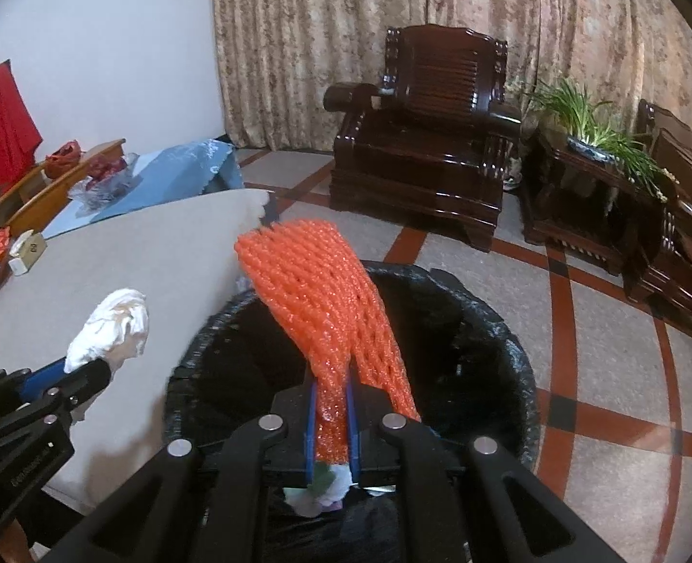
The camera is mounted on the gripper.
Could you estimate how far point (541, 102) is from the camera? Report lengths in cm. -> It's 107.0 centimeters away.
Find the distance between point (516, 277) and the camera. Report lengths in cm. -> Roughly 108.6 centimeters from the viewpoint.
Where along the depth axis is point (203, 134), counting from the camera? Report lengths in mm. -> 2161 millimeters.
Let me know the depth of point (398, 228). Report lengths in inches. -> I'd estimate 52.8 inches.
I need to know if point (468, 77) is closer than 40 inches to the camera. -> No.
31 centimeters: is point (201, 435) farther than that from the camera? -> No.
